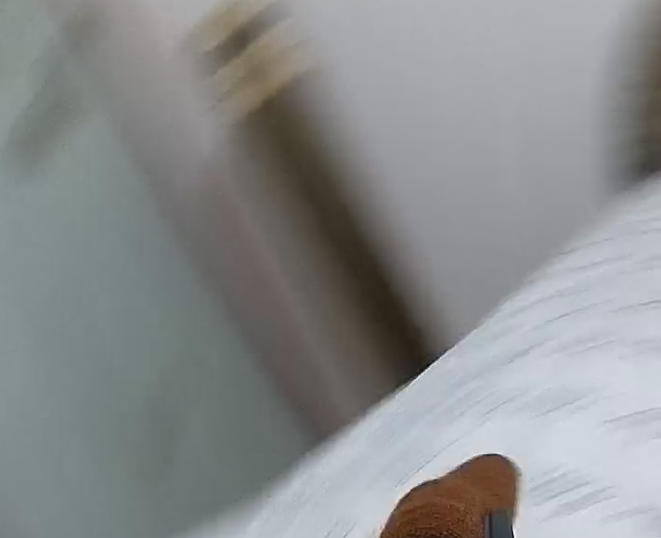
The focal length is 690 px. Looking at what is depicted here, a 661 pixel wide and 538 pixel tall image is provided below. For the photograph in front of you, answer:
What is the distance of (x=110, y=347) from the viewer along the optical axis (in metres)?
0.957

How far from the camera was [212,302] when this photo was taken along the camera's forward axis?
1.257 m

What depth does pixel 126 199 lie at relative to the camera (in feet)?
3.783

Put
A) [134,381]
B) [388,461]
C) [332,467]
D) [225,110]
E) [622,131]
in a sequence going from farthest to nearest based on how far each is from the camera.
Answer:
[225,110] > [622,131] > [134,381] > [332,467] > [388,461]

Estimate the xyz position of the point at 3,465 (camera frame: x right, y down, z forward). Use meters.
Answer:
(-0.374, 0.199, 0.690)

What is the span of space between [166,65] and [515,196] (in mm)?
720

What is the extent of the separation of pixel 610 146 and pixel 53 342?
956 mm

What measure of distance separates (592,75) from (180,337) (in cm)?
83.0

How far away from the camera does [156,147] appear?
1309 mm

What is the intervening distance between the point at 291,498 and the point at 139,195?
31.37 inches

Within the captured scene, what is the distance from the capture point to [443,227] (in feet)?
4.167

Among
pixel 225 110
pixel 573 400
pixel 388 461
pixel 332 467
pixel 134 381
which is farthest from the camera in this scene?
pixel 225 110

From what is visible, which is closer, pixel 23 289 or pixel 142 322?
pixel 23 289

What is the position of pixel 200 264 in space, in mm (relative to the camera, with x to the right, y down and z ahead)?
(-242, -12, 1280)

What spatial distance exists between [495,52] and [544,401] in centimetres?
88.1

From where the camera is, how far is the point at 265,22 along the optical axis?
1.037 m

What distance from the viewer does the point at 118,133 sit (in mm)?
1213

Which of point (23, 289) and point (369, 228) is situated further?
point (369, 228)

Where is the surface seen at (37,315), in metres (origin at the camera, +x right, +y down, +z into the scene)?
(-0.387, 0.048, 0.852)

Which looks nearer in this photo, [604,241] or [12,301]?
[604,241]

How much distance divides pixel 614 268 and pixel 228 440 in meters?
0.712

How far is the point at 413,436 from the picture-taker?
0.511 m

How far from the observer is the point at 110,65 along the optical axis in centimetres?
127.3
